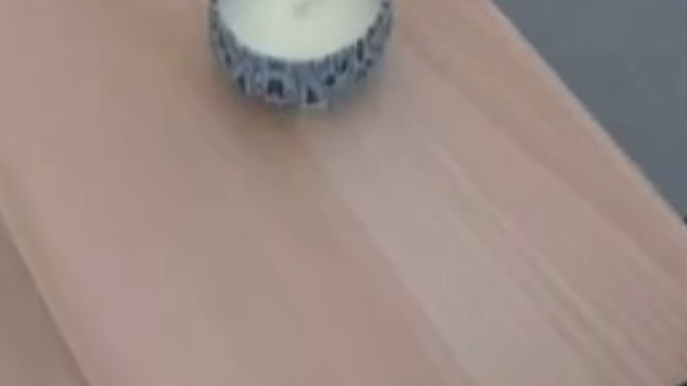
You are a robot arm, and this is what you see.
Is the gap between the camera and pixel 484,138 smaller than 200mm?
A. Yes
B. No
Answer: B
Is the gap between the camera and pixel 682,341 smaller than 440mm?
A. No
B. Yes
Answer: B
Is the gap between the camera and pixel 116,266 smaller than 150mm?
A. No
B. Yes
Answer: A
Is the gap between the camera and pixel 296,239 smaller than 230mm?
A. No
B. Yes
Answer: A
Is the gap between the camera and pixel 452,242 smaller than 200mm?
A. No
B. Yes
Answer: A
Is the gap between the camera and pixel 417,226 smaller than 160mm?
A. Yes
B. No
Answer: B
